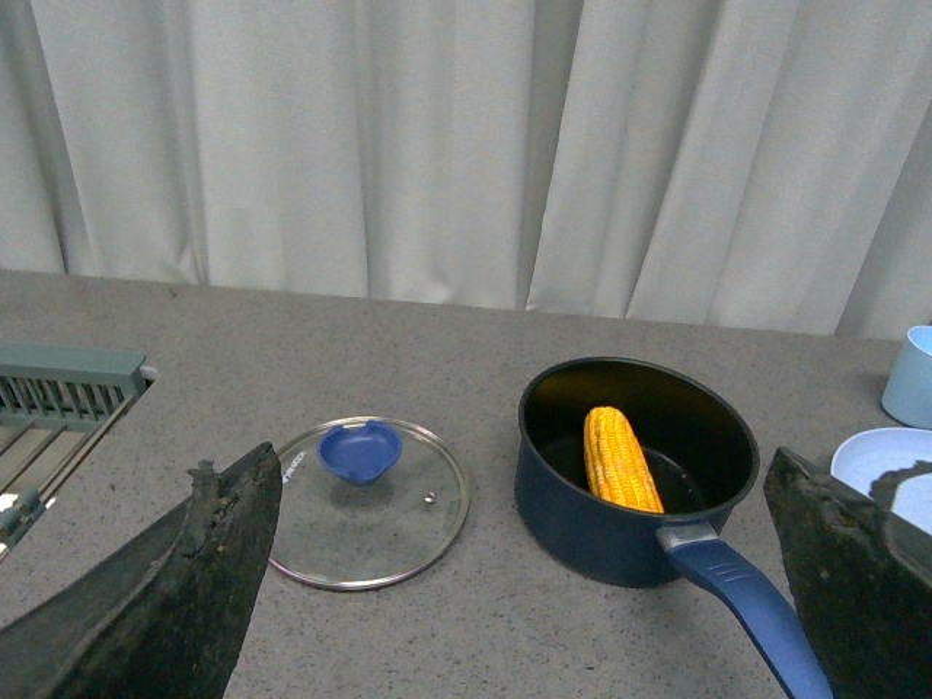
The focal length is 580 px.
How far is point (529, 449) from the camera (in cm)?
40.9
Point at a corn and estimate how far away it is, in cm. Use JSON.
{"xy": [619, 476], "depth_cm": 41.4}
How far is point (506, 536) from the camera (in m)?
0.437
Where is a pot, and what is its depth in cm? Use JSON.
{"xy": [701, 447], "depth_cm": 47.2}
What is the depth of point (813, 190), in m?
0.626
